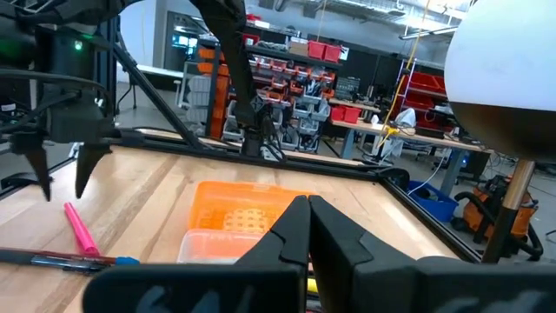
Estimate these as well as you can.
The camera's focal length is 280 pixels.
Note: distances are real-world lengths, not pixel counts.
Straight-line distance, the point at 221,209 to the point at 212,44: 2338 mm.
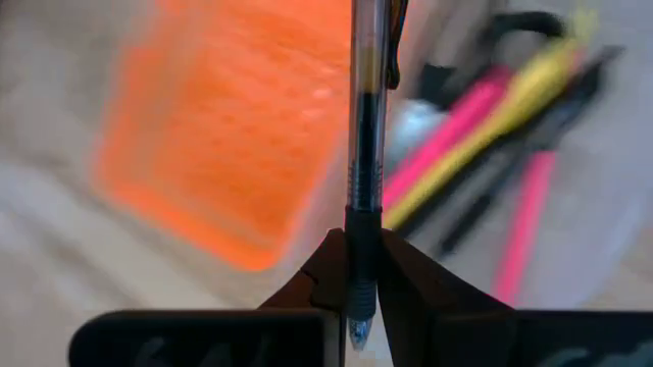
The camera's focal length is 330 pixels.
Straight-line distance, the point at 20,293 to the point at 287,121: 296 mm.
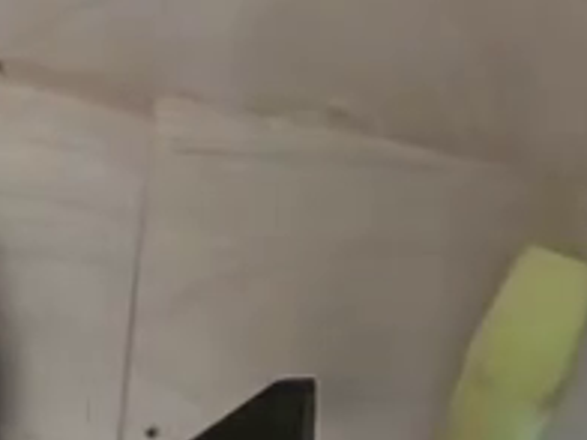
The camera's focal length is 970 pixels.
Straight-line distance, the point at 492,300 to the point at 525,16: 28 mm.
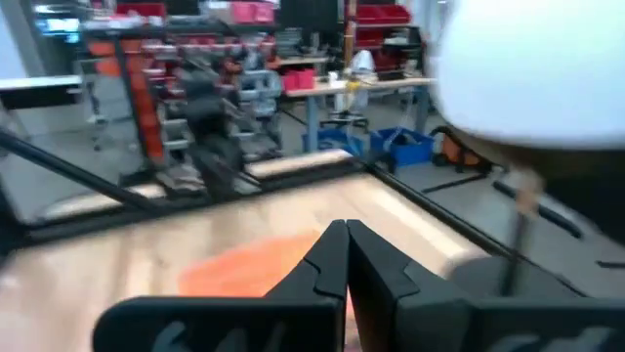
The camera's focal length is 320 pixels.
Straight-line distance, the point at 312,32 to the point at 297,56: 500 mm.
